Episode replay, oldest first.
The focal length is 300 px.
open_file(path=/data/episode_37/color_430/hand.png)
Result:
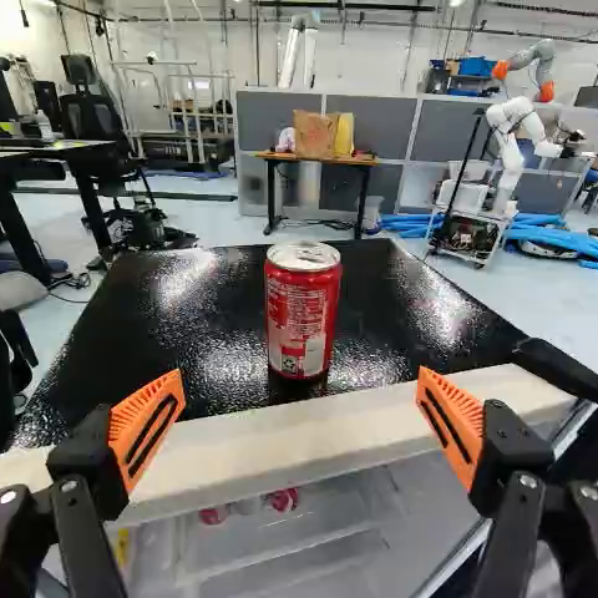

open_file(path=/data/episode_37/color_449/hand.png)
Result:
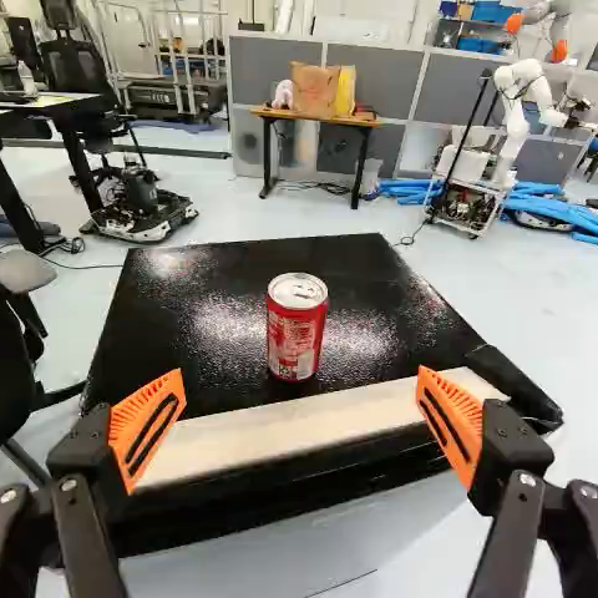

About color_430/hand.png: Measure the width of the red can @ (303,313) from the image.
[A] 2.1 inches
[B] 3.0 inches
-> A
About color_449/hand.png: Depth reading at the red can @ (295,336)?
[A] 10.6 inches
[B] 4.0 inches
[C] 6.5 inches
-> A
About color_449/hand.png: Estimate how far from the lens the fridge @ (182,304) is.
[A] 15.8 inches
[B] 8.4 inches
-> A
